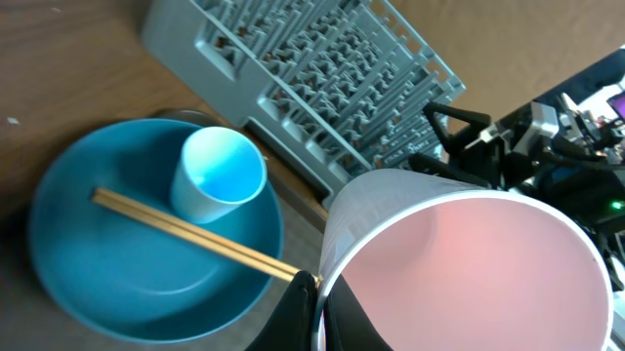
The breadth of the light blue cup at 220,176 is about 9.4cm.
